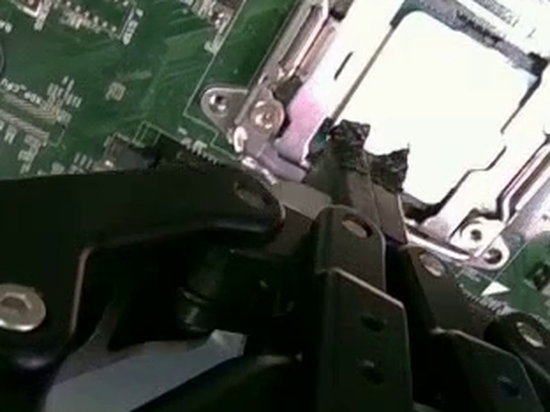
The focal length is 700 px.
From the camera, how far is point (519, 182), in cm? 19.4 cm
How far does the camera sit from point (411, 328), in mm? 107 mm
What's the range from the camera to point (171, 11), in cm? 18.1 cm
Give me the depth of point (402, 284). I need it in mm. 117 mm
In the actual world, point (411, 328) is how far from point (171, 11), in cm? 11.2 cm
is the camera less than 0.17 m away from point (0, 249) yes
